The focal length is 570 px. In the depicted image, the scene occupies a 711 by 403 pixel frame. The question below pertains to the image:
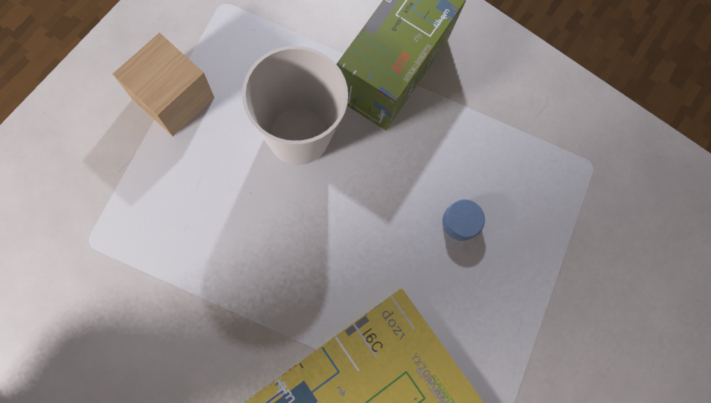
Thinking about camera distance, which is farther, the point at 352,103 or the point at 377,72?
the point at 352,103

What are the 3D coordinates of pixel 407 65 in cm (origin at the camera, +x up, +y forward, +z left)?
(12.6, 52.6, -4.9)

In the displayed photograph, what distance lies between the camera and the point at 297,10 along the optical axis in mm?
616

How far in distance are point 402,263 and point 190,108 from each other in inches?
10.25

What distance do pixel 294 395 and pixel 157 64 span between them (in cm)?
33.1

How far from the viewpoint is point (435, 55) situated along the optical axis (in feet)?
1.960

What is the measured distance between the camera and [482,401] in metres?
0.530

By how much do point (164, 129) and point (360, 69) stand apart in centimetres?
21.2

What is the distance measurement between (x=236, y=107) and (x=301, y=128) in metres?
0.072

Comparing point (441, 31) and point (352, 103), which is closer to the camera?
point (441, 31)

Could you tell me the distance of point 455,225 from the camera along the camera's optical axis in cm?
55.4

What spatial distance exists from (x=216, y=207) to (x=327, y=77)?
17.0cm

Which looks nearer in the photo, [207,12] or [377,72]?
[377,72]

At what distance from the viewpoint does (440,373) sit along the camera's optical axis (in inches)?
20.96

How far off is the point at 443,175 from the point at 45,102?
41.2 centimetres

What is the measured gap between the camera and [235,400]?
1.717ft

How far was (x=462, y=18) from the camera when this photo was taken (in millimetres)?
629

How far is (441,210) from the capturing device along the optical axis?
22.74 inches

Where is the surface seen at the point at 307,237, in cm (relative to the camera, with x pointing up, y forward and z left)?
(-3.5, 56.2, 4.8)

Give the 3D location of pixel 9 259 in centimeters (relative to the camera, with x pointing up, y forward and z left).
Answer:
(-5.5, 53.6, 32.8)

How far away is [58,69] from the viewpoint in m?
0.582
